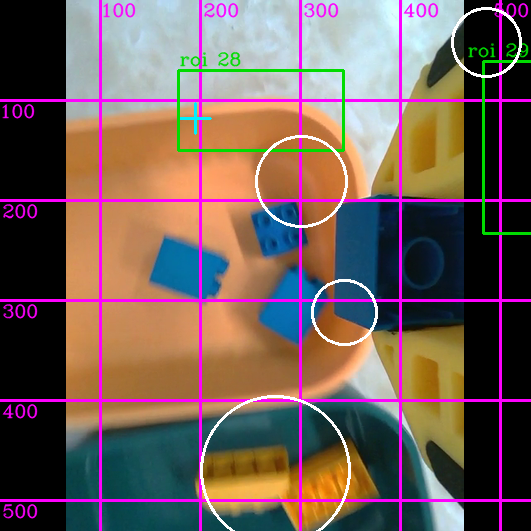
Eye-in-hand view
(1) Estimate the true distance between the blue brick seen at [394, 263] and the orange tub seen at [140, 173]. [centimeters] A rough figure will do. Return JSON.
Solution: {"value_cm": 21}
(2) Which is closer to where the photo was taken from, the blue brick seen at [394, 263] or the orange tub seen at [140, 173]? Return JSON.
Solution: {"value": "blue brick"}
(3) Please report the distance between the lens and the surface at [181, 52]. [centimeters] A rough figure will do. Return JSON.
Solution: {"value_cm": 23}
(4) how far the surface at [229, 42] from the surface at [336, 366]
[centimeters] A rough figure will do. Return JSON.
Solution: {"value_cm": 23}
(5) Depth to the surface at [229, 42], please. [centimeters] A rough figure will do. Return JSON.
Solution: {"value_cm": 23}
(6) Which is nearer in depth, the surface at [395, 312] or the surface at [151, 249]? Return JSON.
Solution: {"value": "surface at [395, 312]"}
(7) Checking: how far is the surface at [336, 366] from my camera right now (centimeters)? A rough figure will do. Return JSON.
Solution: {"value_cm": 19}
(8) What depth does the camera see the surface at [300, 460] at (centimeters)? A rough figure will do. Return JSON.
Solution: {"value_cm": 25}
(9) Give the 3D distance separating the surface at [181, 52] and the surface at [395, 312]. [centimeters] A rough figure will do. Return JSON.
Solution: {"value_cm": 24}
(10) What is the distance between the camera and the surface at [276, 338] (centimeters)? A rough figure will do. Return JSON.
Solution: {"value_cm": 24}
